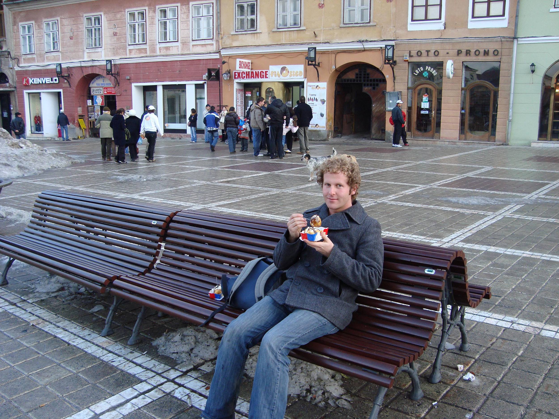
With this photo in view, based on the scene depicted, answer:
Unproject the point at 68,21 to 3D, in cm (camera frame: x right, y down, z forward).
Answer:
(-1229, -1095, 3169)

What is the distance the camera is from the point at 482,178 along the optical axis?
12.5 metres

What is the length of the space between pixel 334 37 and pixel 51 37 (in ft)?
61.1

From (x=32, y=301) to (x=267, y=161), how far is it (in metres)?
12.0

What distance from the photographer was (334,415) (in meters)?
3.13

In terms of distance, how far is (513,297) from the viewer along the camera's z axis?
4902 millimetres

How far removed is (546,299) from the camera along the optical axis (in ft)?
15.9

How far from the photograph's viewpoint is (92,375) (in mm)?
3613

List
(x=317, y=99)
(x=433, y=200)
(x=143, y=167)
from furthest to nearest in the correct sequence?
(x=317, y=99) > (x=143, y=167) > (x=433, y=200)

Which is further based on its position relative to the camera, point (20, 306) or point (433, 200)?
point (433, 200)

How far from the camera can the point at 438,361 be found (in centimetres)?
343

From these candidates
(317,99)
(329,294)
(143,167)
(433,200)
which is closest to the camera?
(329,294)

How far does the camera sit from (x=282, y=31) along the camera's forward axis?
2500 cm

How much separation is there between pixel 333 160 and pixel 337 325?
3.18 feet

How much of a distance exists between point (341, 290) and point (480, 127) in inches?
810

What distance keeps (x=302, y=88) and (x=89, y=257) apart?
70.1 feet

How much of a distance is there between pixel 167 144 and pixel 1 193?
1378cm

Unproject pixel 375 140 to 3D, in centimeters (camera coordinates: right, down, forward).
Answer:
(434, -314, 2462)

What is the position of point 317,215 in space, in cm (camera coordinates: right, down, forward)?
(23, 3, 323)

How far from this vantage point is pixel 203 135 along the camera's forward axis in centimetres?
2817

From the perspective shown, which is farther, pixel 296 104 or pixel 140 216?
pixel 296 104

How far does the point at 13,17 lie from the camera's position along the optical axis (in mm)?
34250
